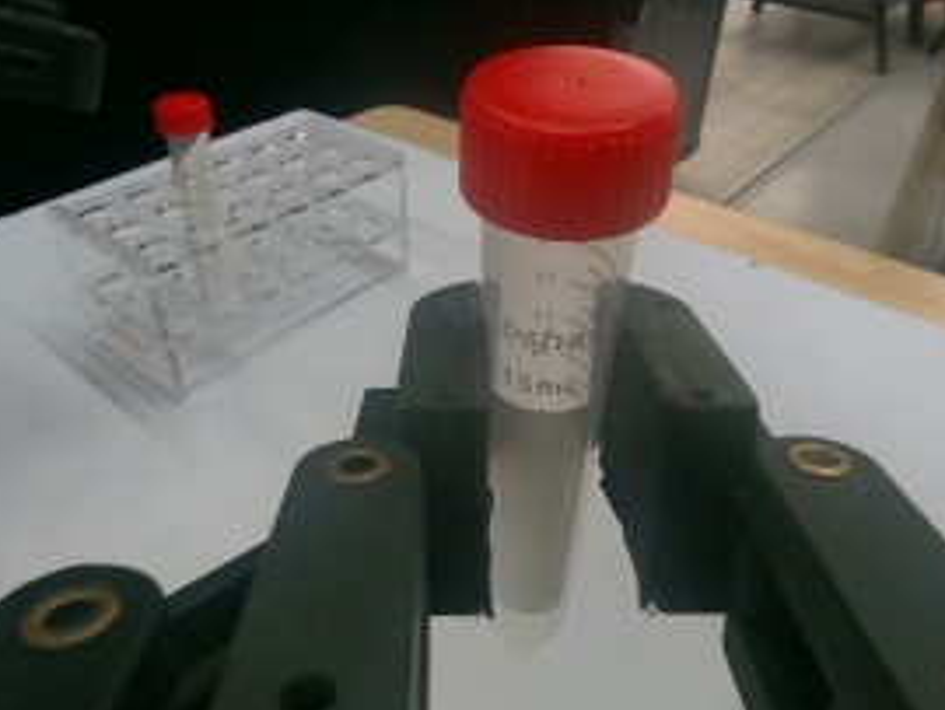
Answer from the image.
the red cap at <568, 110> breadth ... 2 cm
the red cap at <568, 110> depth (from camera) ... 6 cm
